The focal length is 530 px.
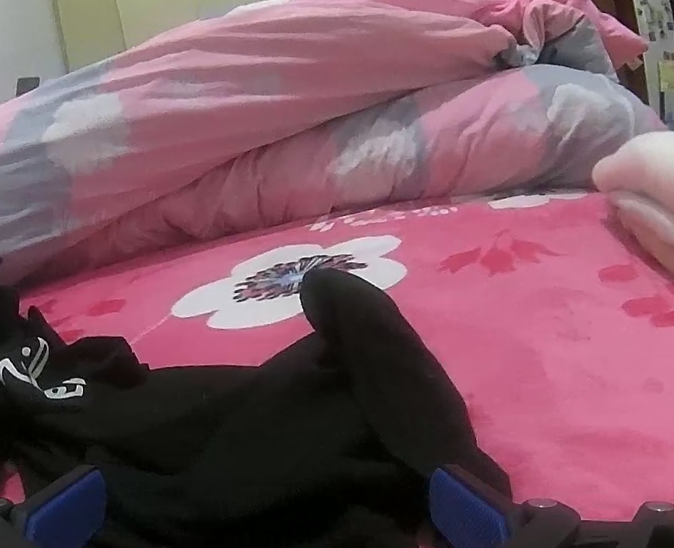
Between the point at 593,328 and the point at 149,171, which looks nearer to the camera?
the point at 593,328

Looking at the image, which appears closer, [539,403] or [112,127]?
[539,403]

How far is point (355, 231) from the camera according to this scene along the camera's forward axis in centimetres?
70.3

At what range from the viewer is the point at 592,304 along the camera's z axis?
39.8 centimetres

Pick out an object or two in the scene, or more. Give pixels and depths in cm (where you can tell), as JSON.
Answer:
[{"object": "rolled pink duvet", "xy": [274, 123], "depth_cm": 72.6}, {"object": "big pink floral bed", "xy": [599, 354], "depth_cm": 31.3}, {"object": "black garment", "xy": [245, 426]}]

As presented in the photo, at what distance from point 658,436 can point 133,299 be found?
55.7 cm

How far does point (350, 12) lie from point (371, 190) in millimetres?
259

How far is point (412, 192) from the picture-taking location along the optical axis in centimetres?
77.8

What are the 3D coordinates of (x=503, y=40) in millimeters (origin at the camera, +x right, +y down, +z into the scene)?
(280, -387, 801)

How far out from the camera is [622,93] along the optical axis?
30.72 inches

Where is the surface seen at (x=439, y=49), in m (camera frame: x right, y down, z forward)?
(0.160, -0.338, 0.752)

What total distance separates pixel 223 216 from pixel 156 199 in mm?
102

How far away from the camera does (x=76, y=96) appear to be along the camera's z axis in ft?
2.200

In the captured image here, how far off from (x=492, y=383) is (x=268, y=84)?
1.767 feet

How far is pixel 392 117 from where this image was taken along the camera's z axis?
0.772m

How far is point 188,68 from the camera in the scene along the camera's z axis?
668 millimetres

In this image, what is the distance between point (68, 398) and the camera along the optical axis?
11.93 inches
